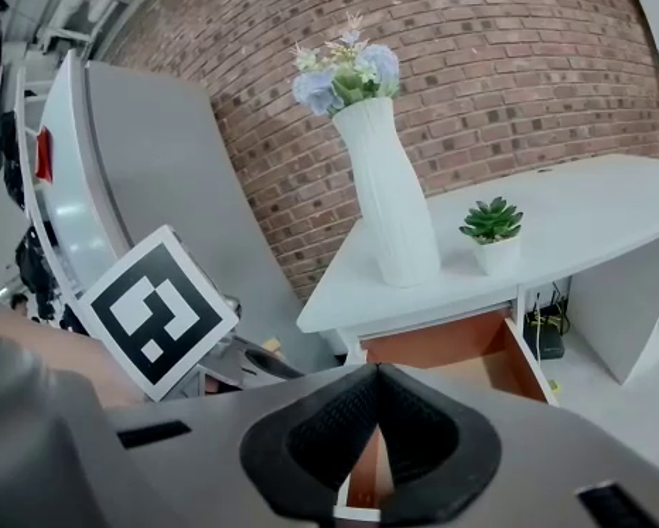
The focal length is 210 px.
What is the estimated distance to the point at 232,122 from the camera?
814 millimetres

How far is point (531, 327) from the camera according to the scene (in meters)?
0.696

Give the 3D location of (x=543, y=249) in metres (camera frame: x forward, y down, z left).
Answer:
(0.200, -0.019, -0.288)

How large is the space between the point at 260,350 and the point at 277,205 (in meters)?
0.817

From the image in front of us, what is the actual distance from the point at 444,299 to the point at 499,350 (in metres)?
0.269

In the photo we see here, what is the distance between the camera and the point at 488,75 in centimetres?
46.5

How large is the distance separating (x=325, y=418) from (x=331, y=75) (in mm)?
276

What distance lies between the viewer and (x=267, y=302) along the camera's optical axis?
0.859 metres

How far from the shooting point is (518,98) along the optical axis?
1.502 ft

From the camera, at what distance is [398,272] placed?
27.2 cm

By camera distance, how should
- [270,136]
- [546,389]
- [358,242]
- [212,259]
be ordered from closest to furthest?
[546,389]
[358,242]
[212,259]
[270,136]

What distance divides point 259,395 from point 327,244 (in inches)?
34.28

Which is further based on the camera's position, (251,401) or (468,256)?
(468,256)

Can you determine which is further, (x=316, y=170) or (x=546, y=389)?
(x=316, y=170)

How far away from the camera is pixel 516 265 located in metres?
0.201

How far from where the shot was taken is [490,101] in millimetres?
505

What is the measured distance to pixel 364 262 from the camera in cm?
41.9

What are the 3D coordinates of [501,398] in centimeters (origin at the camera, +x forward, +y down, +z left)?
(5.4, 5.1, -6.0)

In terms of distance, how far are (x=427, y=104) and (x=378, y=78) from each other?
629mm

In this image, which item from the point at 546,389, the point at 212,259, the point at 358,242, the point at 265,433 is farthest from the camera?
the point at 212,259

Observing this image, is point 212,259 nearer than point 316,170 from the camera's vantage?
Yes

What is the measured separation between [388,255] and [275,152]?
769 mm

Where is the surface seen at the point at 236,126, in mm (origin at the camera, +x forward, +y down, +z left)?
(817, -573, 417)
